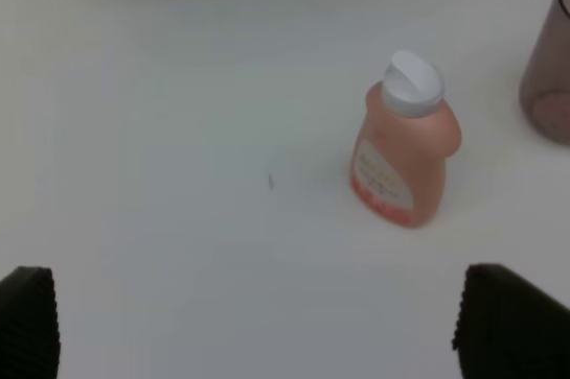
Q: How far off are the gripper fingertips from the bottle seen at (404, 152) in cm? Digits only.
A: 20.9
